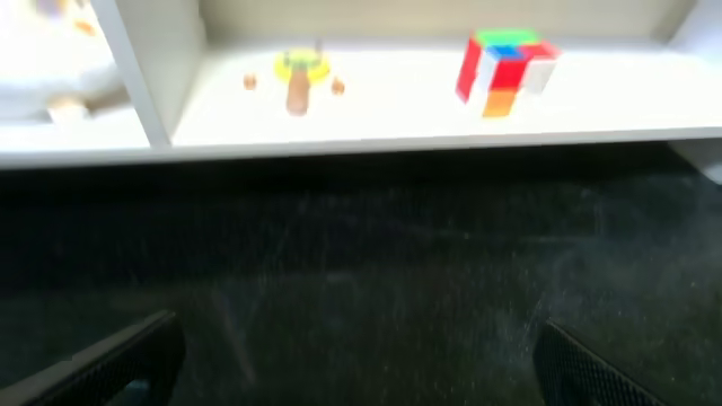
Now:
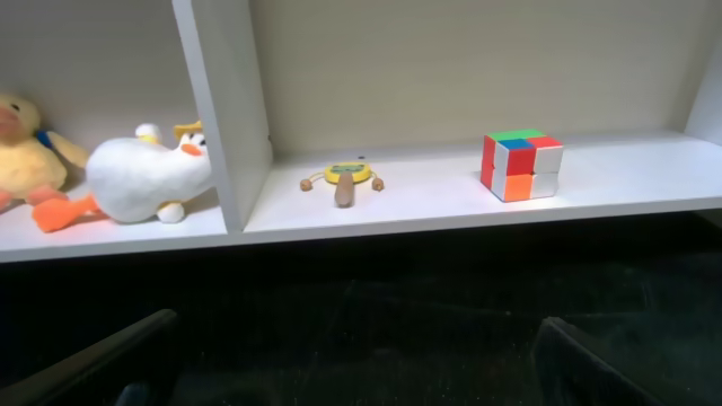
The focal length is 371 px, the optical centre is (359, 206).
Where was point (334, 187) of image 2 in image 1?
[285, 88]
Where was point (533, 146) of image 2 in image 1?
[525, 56]
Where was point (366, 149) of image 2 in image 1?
[324, 34]
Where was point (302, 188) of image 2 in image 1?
[246, 86]
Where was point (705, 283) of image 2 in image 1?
[650, 209]
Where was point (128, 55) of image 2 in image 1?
out of view
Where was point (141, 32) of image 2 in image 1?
out of view
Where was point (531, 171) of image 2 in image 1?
[518, 87]
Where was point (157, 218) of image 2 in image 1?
[49, 118]
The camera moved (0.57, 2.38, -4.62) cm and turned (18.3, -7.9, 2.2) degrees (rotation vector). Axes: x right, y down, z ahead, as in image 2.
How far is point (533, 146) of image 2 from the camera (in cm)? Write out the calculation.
Same point in image 1: (525, 56)
Lens distortion: small
Corrected for the turn = (525, 56) rotated by (-18.3, 7.9, -2.2) degrees = (571, 169)
Parallax in x = 571 - 533 = 38 px
Pixels from centre = 571 - 359 = 212 px
Depth = (focal length * move right - pixels from centre * move ahead) / parallax = (371 * 0.57 - 212 * (-4.62)) / 38 = (211.47 - (-979.44)) / 38 = 1190.91 / 38 = 31.3 cm
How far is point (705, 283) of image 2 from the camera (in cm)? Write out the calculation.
Same point in image 1: (650, 209)
Lens distortion: small
Corrected for the turn = (650, 209) rotated by (-18.3, 7.9, -2.2) degrees = (766, 326)
Parallax in x = 766 - 705 = 61 px
Pixels from centre = 766 - 359 = 407 px
Depth = (focal length * move right - pixels from centre * move ahead) / parallax = (371 * 0.57 - 407 * (-4.62)) / 61 = (211.47 - (-1880.34)) / 61 = 2091.81 / 61 = 34.3 cm
